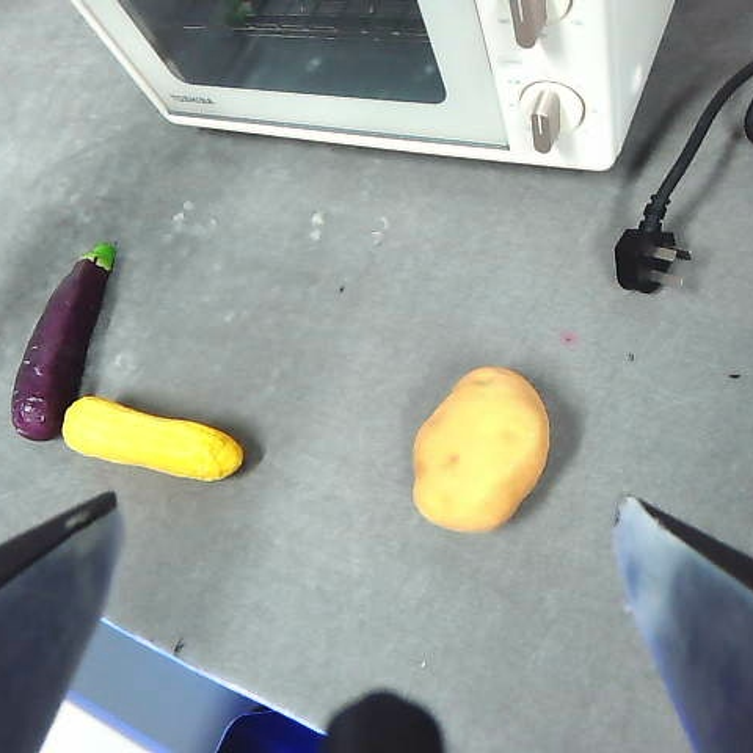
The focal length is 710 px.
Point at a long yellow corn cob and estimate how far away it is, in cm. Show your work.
Location: (152, 438)
Opposite edges: (147, 468), (160, 416)
Size in the image = √((160 − 147)² + (468 − 416)²) = 54 px
Real size ≈ 3.4 cm
Depth = focal length × real size ÷ size in the image = 710 × 3.4 ÷ 54 = 44.7 cm
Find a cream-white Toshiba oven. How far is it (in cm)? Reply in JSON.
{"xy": [391, 65], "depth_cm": 42.4}
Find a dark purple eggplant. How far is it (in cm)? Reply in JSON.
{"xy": [58, 347], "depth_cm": 51.2}
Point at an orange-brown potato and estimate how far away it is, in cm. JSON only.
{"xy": [483, 447], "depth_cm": 35.3}
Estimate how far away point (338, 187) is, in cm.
53.4
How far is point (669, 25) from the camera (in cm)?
49.7
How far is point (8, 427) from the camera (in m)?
0.536
